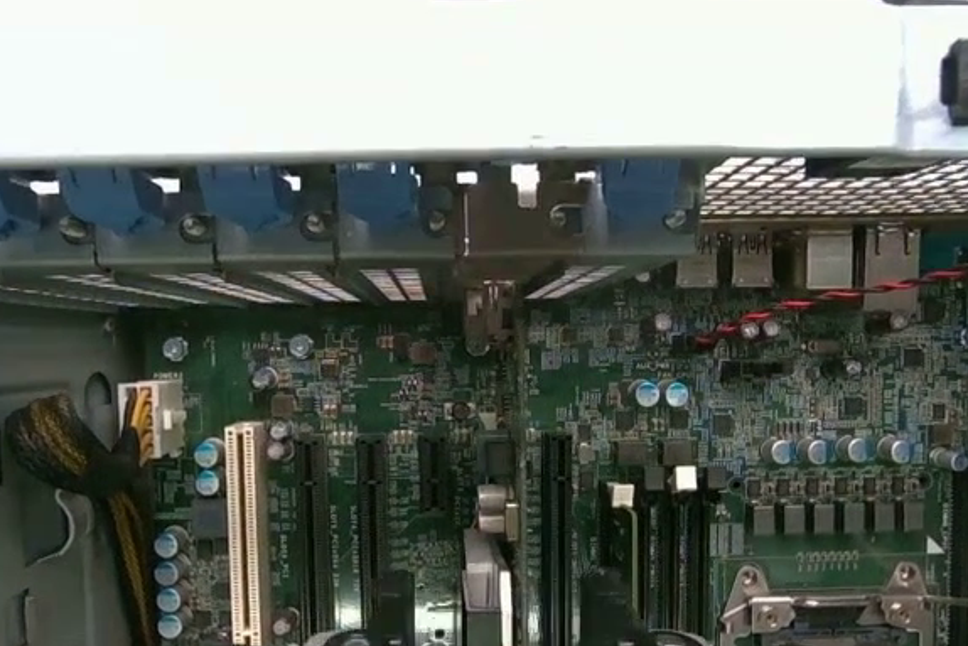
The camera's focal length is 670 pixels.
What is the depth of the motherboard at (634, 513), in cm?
22.9
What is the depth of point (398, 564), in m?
0.225
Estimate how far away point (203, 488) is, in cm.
21.8
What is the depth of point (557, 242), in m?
0.113
